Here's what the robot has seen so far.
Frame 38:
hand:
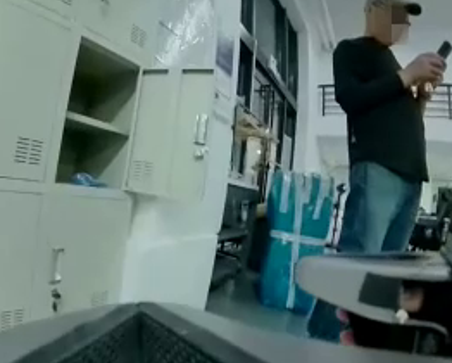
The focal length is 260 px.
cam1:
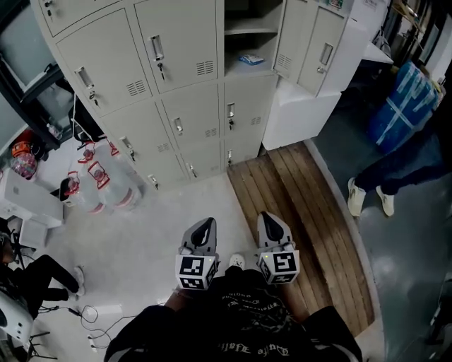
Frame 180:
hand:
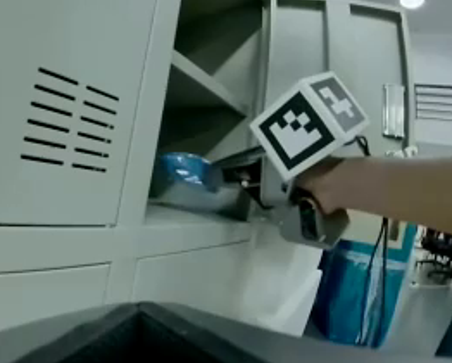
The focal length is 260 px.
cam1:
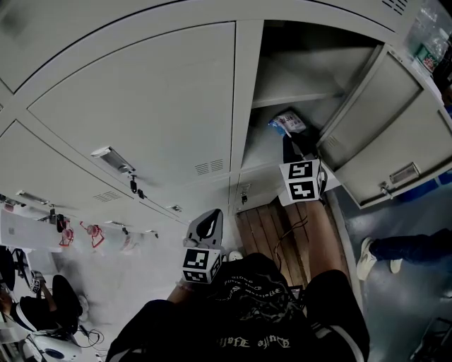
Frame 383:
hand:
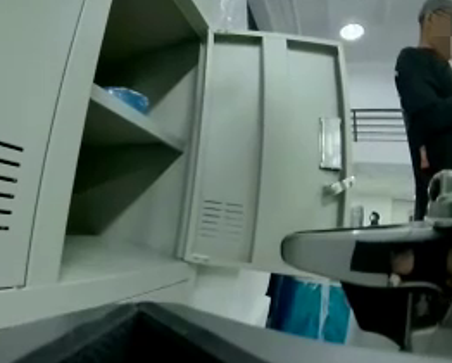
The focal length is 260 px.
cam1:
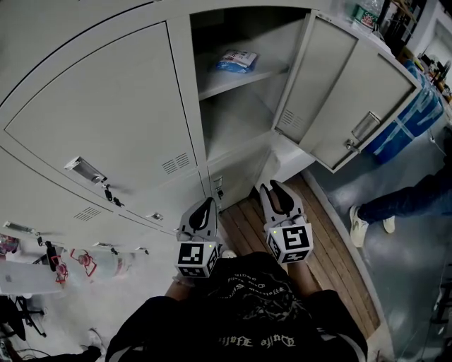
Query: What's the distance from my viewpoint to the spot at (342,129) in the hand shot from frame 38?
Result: 616 centimeters
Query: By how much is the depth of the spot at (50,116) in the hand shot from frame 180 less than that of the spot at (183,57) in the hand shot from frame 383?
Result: 39 centimeters
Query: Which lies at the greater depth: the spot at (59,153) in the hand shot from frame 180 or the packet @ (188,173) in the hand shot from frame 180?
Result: The packet @ (188,173) in the hand shot from frame 180
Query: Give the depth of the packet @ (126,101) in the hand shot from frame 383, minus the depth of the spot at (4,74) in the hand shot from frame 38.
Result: -7 centimeters
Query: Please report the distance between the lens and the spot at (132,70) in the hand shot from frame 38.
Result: 80 centimeters
